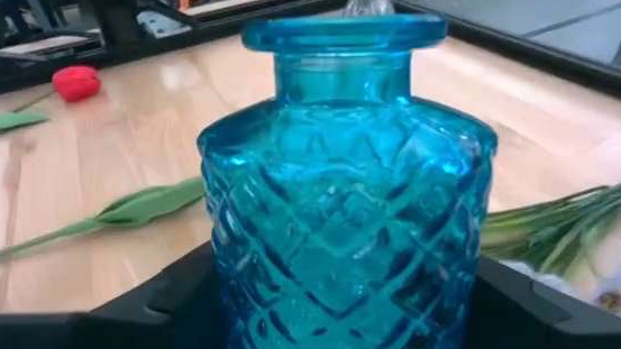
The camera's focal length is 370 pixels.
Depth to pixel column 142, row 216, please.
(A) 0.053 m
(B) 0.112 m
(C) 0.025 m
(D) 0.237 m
D
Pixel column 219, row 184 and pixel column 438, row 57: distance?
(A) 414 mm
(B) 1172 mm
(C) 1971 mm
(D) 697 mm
A
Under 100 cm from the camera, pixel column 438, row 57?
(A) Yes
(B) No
A
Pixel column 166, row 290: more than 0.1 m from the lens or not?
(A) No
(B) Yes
A
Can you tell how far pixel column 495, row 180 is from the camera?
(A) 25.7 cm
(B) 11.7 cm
A
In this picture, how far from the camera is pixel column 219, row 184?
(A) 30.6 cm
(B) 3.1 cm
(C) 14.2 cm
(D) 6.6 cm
D
